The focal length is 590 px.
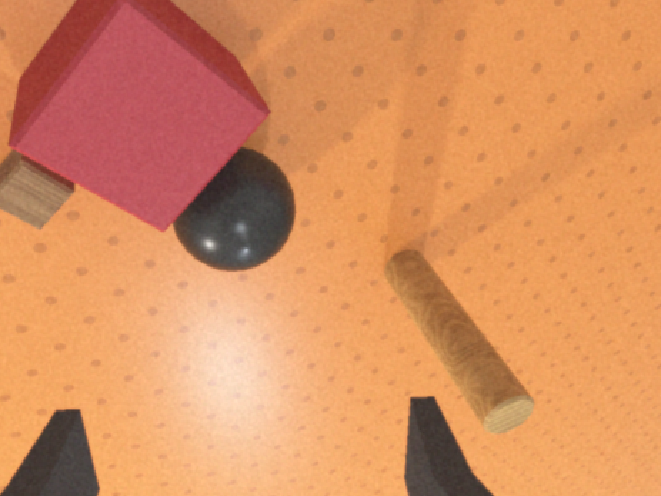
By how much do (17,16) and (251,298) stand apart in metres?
0.14

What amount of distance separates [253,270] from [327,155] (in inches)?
2.37

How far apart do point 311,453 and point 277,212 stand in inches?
8.29

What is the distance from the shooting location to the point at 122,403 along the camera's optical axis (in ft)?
0.89

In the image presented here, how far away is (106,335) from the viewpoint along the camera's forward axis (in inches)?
9.60

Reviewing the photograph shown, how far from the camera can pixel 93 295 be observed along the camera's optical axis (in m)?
0.23

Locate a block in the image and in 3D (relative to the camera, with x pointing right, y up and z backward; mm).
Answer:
(134, 103), at (-49, 36, -143)

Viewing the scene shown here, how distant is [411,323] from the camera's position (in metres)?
0.31

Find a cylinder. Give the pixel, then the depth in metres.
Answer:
(458, 345), 0.229 metres

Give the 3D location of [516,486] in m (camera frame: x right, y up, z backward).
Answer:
(0.147, -0.190, -0.476)

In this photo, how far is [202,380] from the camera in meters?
0.28

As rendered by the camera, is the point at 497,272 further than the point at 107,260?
Yes

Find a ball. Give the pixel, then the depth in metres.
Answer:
(239,215), 0.182 metres

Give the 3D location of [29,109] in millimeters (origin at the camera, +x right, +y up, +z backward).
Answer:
(-75, 34, -141)

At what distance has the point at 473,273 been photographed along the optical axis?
11.87 inches

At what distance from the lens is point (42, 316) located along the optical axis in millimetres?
227

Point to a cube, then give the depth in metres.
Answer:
(27, 189), 0.176 metres

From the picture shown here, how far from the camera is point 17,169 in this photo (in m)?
0.17

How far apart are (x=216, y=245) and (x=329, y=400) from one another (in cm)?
16.8

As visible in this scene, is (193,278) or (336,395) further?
(336,395)

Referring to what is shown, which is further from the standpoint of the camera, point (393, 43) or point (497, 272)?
point (497, 272)
